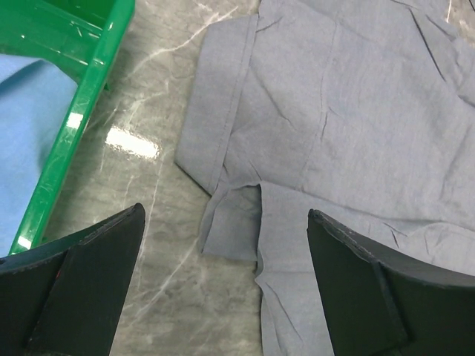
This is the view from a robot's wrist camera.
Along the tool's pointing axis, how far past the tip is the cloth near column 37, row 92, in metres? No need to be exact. 0.08 m
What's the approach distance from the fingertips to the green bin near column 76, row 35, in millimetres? 151 mm
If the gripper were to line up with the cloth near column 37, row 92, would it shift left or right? Left
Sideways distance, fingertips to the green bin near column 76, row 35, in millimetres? 123 mm left
